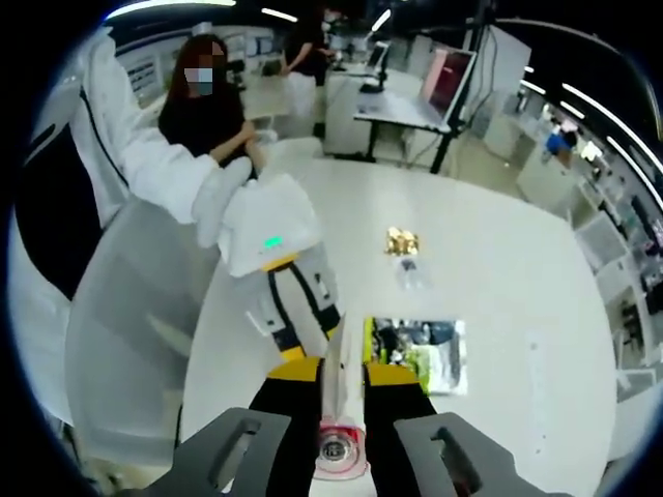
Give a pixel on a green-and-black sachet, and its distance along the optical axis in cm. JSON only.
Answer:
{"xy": [420, 352], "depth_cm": 27.9}

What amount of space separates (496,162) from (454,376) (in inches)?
131.67

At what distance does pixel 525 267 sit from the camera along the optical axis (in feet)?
1.30

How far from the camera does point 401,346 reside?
0.28 m

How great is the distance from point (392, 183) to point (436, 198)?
4.58 inches

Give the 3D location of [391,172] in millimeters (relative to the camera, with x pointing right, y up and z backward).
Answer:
(121, 224, -534)

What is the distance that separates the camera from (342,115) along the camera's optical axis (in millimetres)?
1516

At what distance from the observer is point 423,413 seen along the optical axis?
0.204 feet

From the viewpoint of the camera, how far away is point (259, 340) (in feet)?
0.90

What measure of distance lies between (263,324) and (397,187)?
43.5 centimetres

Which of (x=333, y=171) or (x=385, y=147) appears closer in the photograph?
(x=333, y=171)

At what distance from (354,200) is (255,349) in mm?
342

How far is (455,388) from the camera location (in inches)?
9.76

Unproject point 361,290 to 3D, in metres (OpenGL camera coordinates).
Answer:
(0.025, -0.050, -0.334)

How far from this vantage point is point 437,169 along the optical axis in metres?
0.74

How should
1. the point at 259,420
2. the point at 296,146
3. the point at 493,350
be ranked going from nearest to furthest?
the point at 259,420
the point at 493,350
the point at 296,146

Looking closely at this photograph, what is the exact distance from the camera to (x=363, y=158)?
170.3 centimetres

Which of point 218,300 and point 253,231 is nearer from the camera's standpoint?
point 253,231

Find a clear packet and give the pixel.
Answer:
(411, 271)
